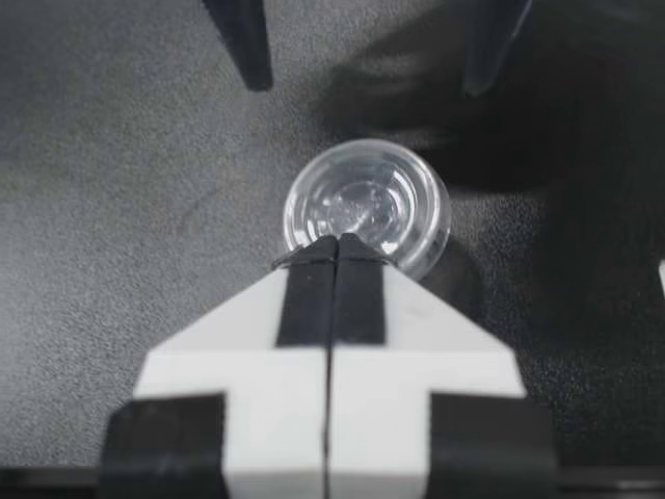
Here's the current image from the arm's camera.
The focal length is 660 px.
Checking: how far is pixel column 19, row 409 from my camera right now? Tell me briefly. 224 mm or so.
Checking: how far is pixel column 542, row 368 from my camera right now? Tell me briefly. 182 mm or so.
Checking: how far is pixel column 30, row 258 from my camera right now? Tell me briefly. 244 mm or so.
